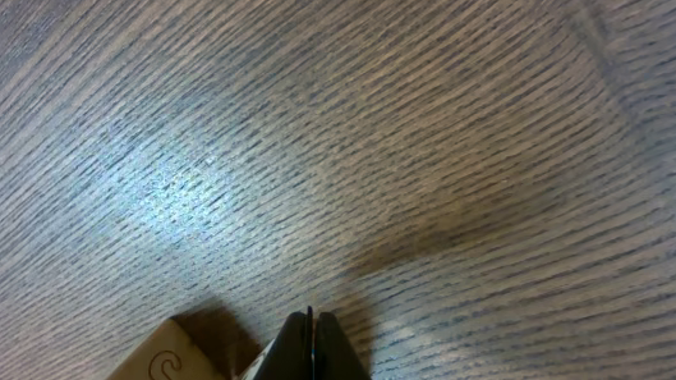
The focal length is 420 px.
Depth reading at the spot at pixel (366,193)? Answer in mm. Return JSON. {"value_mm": 101}
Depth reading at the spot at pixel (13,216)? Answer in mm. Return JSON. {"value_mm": 129}
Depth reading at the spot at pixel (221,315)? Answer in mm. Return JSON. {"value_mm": 121}
